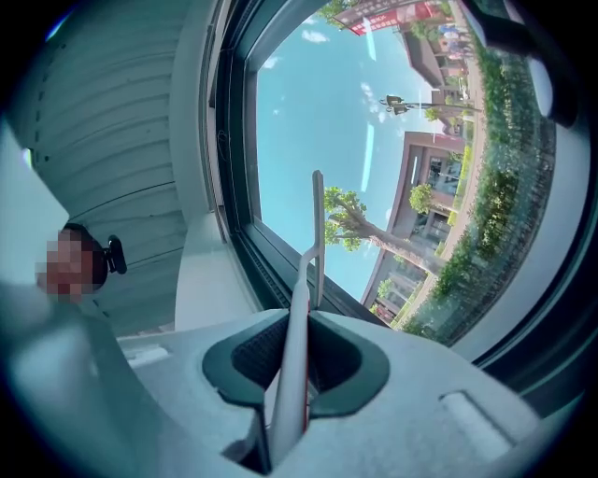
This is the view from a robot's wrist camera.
What is the distance between the camera and pixel (201, 194), in inches? Answer: ~39.8 inches
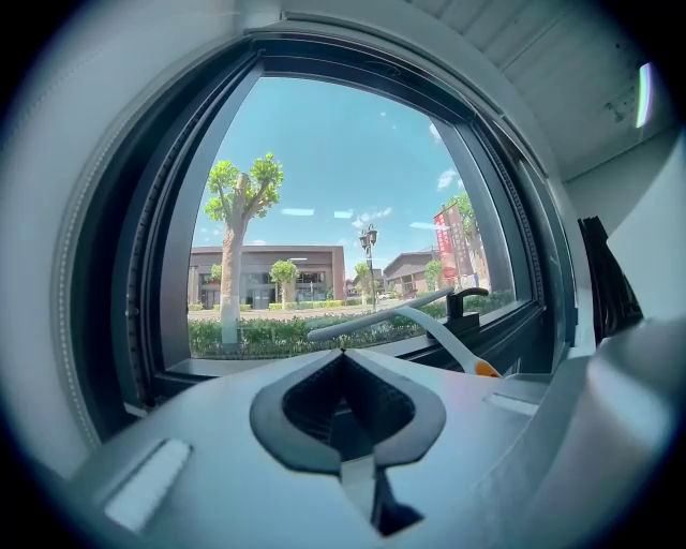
What is the distance between the camera and pixel (464, 340), in inches? Answer: ~7.2 inches
